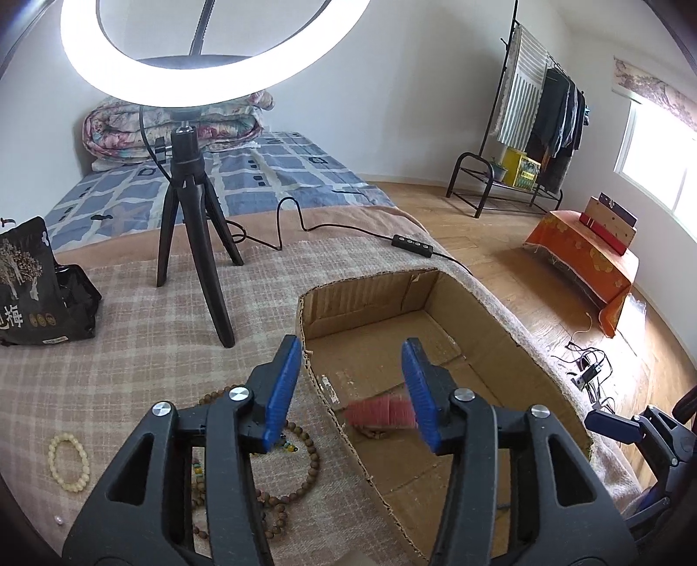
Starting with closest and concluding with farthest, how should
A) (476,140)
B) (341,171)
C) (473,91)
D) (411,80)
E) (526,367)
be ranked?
(526,367)
(341,171)
(411,80)
(473,91)
(476,140)

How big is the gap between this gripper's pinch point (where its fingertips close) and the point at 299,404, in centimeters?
11.0

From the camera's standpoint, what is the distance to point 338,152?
154.8 cm

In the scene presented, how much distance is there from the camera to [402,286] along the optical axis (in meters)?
0.28

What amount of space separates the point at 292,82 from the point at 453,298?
56.70 inches

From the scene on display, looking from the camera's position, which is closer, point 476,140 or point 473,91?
point 473,91

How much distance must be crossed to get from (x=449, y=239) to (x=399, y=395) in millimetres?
1177

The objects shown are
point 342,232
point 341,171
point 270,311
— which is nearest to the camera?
point 270,311

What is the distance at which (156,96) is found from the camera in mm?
123

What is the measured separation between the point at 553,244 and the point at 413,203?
0.89 m

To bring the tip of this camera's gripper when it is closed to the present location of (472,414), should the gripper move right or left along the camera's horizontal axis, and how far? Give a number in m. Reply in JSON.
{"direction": "right", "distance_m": 0.037}

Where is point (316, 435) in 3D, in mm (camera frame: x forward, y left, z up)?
(183, 25, -126)

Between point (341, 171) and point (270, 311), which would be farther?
point (341, 171)

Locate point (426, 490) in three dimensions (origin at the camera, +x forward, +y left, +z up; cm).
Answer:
(14.9, -5.9, -16.4)

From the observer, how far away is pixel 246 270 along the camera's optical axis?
12.99 inches

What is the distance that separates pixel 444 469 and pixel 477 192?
2.29 m

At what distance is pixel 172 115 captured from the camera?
14.6 centimetres

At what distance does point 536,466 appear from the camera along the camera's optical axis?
42 millimetres

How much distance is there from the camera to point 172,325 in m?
0.23

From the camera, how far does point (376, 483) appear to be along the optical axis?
0.15 meters

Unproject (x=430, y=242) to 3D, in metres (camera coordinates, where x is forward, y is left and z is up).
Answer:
(0.470, -0.148, 0.059)

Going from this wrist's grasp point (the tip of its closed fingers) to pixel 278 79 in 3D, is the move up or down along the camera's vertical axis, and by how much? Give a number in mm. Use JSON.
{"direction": "up", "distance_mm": 189}

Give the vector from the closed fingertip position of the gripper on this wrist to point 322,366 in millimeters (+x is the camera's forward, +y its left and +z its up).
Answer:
(100, 23, -47)

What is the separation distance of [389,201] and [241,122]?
644 mm

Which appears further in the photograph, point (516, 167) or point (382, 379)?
point (516, 167)

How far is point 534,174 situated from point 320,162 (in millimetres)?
1882

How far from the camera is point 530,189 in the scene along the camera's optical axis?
5.909 feet
